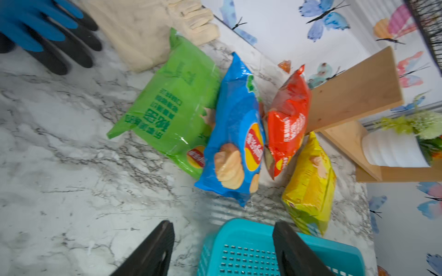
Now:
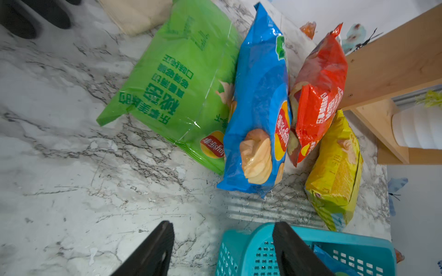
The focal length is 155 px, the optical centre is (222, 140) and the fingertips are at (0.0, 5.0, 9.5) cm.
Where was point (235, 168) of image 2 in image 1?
[209, 172]
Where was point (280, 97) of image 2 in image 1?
[249, 120]
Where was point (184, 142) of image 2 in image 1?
[174, 153]
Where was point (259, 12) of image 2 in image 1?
[234, 58]
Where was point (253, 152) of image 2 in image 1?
[224, 161]
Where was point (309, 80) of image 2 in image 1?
[277, 107]
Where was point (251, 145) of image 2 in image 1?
[224, 155]
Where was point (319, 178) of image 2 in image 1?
[293, 190]
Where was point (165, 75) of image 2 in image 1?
[160, 103]
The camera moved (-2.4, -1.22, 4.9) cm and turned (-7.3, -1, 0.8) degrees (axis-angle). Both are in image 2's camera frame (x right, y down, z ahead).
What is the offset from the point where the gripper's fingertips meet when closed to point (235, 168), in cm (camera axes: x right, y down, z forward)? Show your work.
Same point in image 1: (209, 172)
Lens distortion: small
Without the rotation = (209, 172) rotated by (7.3, 1, -0.8) degrees = (212, 152)
Parallax in x = 212 - 235 = -23 px
Pixels from centre = 212 - 222 = -10 px
Depth = (focal length * move right - pixels from centre * move ahead) / parallax = (155 * (-2.4) - (-10) * 4.9) / (-23) = (-372 - (-49)) / (-23) = -323 / (-23) = 14.0 cm
Right of the camera ≈ 1.1 cm
Down from the camera ≈ 2.3 cm
Offset = (right, down, depth) - fingertips = (1.1, 2.3, 14.0) - (0.0, 5.0, 9.5) = (1.1, -2.7, 4.5) cm
Between the fingers? no
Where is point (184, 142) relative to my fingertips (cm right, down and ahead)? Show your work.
Same point in image 1: (174, 153)
Lens distortion: small
Without the rotation = (174, 153) rotated by (7.3, 1, -0.8) degrees = (177, 134)
Parallax in y = 134 - 142 = -8 px, too small to triangulate
Depth ≈ 19.0 cm
Right of the camera = (x - centre x) * depth / focal length = (184 - 222) * 19.0 / 155 = -4.7 cm
Down from the camera = (y - centre y) * depth / focal length = (142 - 140) * 19.0 / 155 = 0.2 cm
Offset = (right, down, depth) - fingertips = (-4.7, 0.2, 19.0) - (0.0, 5.0, 9.5) = (-4.7, -4.8, 9.5) cm
Between the fingers? no
